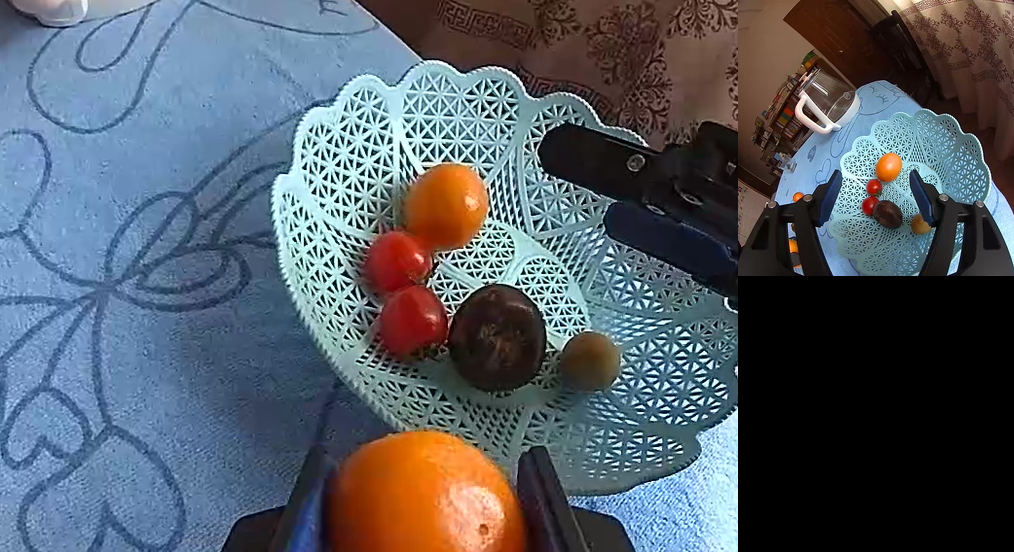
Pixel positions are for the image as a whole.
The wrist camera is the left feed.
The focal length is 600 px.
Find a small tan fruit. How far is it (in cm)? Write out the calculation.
Position in the image: (590, 358)
Edges: (567, 386), (613, 340)
Apparent size = sqrt((613 - 567)^2 + (386 - 340)^2) = 65 px
True size ≈ 2.8 cm
Distance = focal length * true size / apparent size = 600 * 2.8 / 65 = 25.8 cm
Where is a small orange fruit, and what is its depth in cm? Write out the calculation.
Position in the image: (446, 202)
Edges: (419, 240), (475, 169)
Apparent size = sqrt((475 - 419)^2 + (240 - 169)^2) = 90 px
True size ≈ 4.1 cm
Distance = focal length * true size / apparent size = 600 * 4.1 / 90 = 27.3 cm
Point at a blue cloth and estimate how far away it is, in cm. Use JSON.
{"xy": [65, 215], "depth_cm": 22.8}
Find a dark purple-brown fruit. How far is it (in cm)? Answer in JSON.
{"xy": [498, 336], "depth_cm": 23.7}
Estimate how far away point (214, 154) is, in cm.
27.2
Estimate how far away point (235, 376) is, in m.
0.22
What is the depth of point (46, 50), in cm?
27.4
